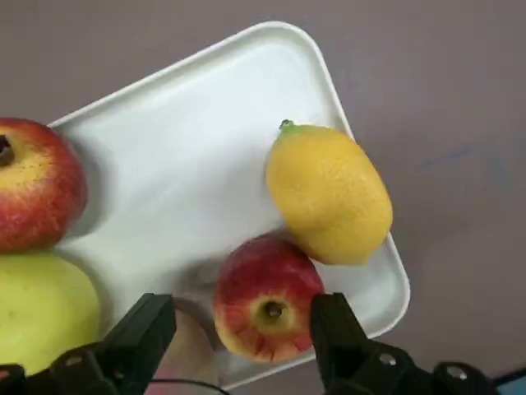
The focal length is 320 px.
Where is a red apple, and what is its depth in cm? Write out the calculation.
Location: (43, 180)
Endpoints: (43, 125), (43, 248)
Size in pixels = 248 − 125 = 123 px
Actual size ≈ 6.9 cm
Distance = focal length × actual size / size in pixels = 320 × 6.9 / 123 = 18.0 cm
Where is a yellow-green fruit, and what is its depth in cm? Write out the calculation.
Location: (325, 185)
Endpoints: (283, 215), (372, 164)
Size in pixels = √((372 − 283)² + (215 − 164)²) = 103 px
Actual size ≈ 5.3 cm
Distance = focal length × actual size / size in pixels = 320 × 5.3 / 103 = 16.5 cm
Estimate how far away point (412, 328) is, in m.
0.23
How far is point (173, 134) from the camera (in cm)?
21.5
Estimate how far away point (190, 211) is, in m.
0.22
